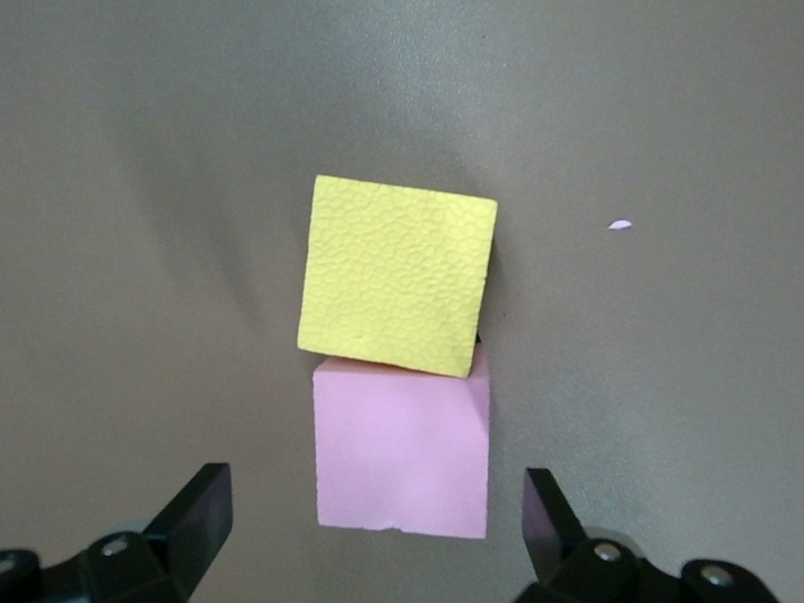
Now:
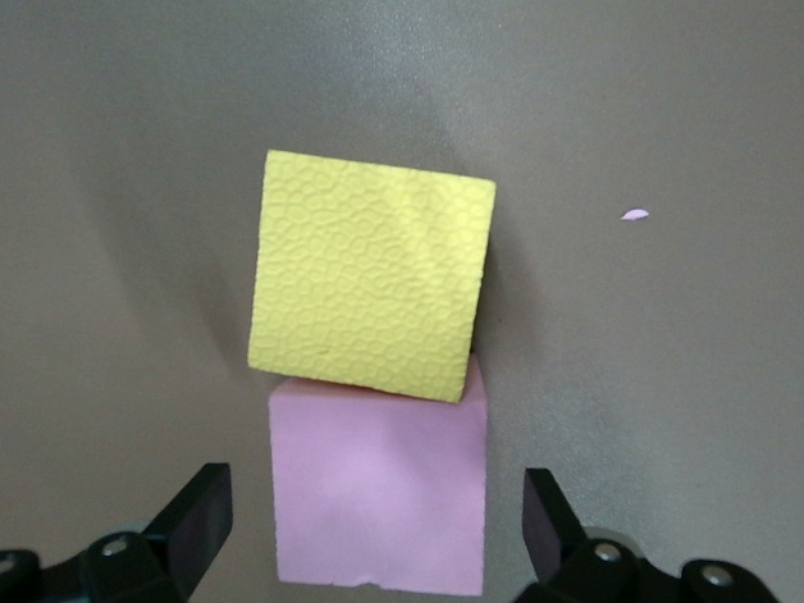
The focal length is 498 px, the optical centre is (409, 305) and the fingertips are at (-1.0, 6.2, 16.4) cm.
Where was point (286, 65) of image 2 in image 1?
[323, 98]
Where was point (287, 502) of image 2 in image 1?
[326, 459]
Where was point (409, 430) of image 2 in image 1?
[426, 401]
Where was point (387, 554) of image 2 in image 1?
[407, 504]
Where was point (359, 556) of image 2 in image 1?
[384, 505]
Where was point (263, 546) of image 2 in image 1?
[305, 496]
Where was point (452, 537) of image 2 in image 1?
[461, 490]
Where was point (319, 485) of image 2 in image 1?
[353, 445]
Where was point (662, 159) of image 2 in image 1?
[643, 177]
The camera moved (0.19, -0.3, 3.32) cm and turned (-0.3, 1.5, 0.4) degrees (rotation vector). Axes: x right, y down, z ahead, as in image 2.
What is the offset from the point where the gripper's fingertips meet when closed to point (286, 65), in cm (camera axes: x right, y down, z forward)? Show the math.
Match in image 1: (323, 98)
Lens distortion: small
Corrected for the turn = (323, 98) rotated by (0.3, -1.5, -0.4) degrees = (308, 95)
Disparity in y = 95 - 65 = 30 px
Pixels from centre = 95 - 305 = -210 px
Depth = (focal length × move down - pixels from centre × move ahead) / disparity = (498 × (-0.3) - (-210) × 3.32) / 30 = (-149.4 - (-697.2)) / 30 = 547.8 / 30 = 18.3 cm
Right of the camera = (x - centre x) × depth / focal length = (286 - 409) × 18.3 / 498 = -4.5 cm
Down from the camera = (y - centre y) × depth / focal length = (65 - 305) × 18.3 / 498 = -8.8 cm
Offset = (right, down, depth) - fingertips = (-4.5, -8.8, 18.3) - (-1.0, 6.2, 16.4) = (-3.5, -15.0, 1.9) cm
Between the fingers? no
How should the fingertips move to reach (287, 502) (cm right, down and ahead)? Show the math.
Match in image 1: (326, 459)
Lens distortion: small
Corrected for the turn = (326, 459) rotated by (0.3, -1.5, -0.4) degrees = (314, 457)
Disparity in y = 457 - 502 = -45 px
Pixels from centre = 457 - 305 = 152 px
Depth = (focal length × move down - pixels from centre × move ahead) / disparity = (498 × (-0.3) - 152 × 3.32) / (-45) = (-149.4 - 504.64) / (-45) = -654.04 / (-45) = 14.5 cm
Right of the camera = (x - centre x) × depth / focal length = (287 - 409) × 14.5 / 498 = -3.6 cm
Down from the camera = (y - centre y) × depth / focal length = (502 - 305) × 14.5 / 498 = 5.7 cm
Offset = (right, down, depth) - fingertips = (-3.6, 5.7, 14.5) - (-1.0, 6.2, 16.4) = (-2.6, -0.5, -1.9) cm
Between the fingers? maybe
